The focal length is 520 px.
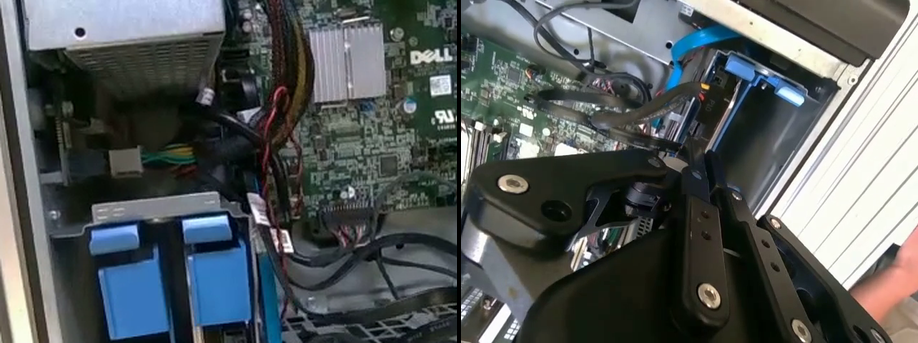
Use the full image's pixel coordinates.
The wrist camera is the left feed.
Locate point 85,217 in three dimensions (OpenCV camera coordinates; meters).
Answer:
(-0.055, 0.018, 0.195)

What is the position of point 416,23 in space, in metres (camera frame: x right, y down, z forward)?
(0.113, -0.088, 0.328)

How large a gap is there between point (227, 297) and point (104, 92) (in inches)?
4.70

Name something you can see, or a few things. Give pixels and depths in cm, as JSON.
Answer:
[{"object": "disk", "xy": [219, 284], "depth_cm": 17.8}]

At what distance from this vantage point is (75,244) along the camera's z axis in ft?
0.591

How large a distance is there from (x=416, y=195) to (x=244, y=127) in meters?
0.140

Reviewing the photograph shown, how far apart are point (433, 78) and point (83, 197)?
0.235 metres

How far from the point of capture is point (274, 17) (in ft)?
0.821

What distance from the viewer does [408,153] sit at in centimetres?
32.9

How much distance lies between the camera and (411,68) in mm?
328

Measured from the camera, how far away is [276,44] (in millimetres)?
255

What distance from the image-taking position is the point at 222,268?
17.8 centimetres

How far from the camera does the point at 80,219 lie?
0.193 m

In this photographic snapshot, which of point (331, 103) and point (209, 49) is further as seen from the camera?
point (331, 103)

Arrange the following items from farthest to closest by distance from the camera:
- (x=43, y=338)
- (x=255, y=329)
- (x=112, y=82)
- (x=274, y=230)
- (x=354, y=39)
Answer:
(x=354, y=39), (x=274, y=230), (x=112, y=82), (x=255, y=329), (x=43, y=338)

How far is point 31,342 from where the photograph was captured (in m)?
0.321

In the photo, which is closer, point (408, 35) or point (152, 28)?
point (152, 28)

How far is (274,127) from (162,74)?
0.065 meters
